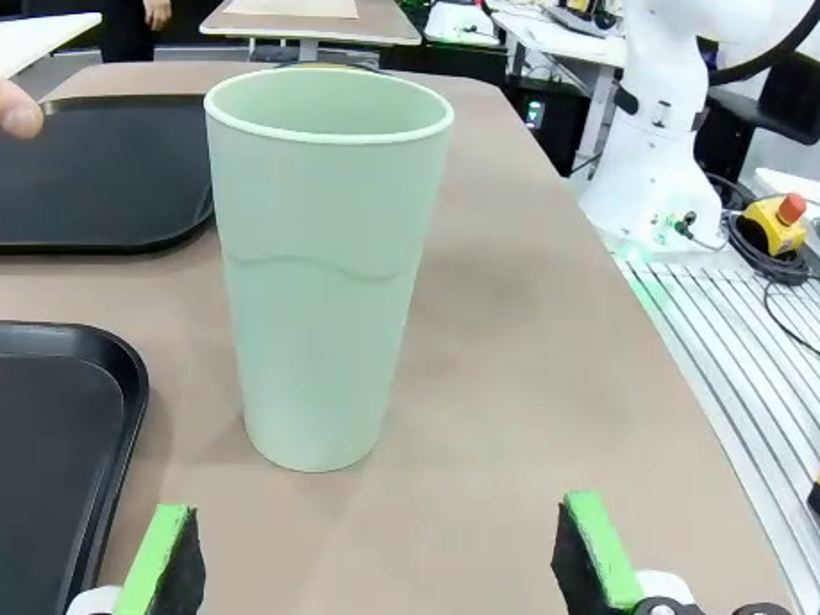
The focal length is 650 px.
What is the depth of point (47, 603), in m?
0.211
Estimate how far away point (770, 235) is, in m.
0.825
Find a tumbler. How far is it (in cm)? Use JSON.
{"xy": [327, 272], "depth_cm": 21.3}
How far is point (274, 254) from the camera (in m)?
0.211
